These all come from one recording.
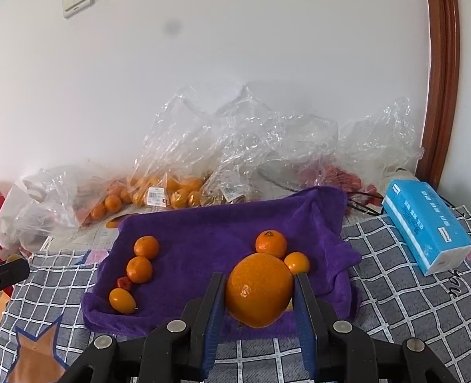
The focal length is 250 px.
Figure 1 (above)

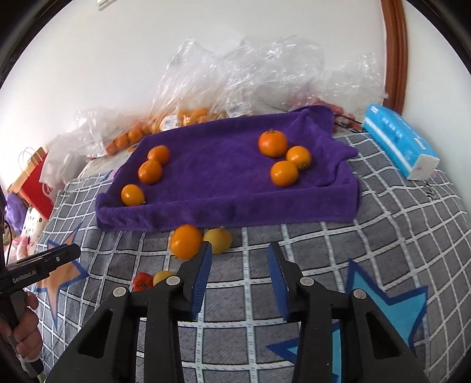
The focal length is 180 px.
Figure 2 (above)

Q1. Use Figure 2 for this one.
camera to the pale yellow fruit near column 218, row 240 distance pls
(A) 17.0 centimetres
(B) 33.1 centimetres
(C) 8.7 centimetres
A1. (A)

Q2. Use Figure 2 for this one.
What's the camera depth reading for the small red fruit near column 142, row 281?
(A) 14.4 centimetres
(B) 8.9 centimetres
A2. (A)

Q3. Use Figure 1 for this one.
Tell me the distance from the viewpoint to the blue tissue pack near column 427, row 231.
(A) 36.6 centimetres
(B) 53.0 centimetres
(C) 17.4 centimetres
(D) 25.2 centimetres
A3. (D)

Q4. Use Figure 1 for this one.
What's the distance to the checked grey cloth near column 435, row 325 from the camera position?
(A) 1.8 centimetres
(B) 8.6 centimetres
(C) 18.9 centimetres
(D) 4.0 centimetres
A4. (C)

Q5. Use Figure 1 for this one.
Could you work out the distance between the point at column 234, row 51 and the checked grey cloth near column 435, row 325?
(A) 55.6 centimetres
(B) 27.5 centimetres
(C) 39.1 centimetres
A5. (A)

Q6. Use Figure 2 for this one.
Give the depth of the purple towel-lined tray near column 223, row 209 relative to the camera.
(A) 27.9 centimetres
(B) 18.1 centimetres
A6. (B)

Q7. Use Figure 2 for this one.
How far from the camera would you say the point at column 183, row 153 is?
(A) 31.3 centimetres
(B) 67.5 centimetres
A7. (A)

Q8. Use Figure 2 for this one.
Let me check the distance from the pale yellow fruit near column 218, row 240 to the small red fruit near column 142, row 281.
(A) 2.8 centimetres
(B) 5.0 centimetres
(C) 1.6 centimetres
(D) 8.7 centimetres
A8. (D)

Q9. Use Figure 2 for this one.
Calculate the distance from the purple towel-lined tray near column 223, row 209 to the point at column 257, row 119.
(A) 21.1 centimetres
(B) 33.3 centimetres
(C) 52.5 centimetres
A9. (A)

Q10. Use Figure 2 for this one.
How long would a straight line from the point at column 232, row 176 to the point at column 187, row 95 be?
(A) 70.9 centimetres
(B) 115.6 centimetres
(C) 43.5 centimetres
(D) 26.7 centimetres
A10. (D)

